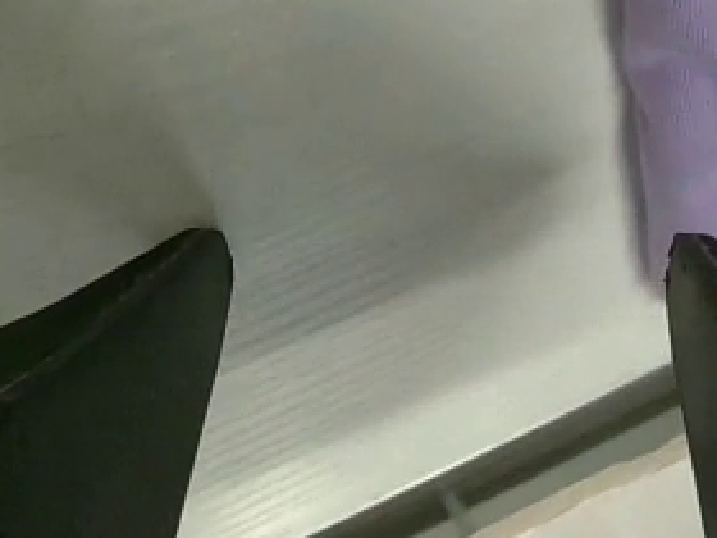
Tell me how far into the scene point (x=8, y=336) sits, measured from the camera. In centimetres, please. 10.6 cm
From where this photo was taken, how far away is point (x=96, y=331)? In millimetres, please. 107 mm
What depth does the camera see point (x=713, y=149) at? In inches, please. 6.8 in
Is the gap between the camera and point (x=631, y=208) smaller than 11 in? Yes
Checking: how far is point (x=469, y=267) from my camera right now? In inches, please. 7.2 in
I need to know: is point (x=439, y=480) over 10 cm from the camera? Yes
